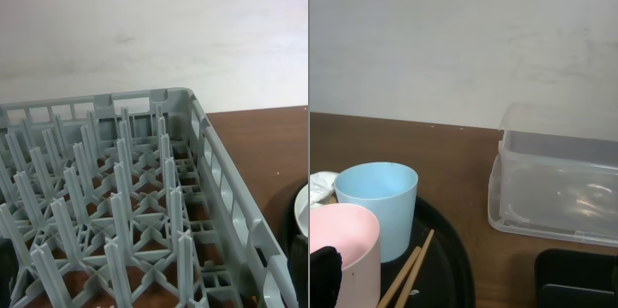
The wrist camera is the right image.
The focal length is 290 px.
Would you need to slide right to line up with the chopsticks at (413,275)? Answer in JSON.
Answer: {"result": false}
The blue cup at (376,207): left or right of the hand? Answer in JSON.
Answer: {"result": "left"}
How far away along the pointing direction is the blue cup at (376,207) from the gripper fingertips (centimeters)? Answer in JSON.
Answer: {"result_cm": 14.0}
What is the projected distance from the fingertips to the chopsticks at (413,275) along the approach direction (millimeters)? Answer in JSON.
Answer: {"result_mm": 139}
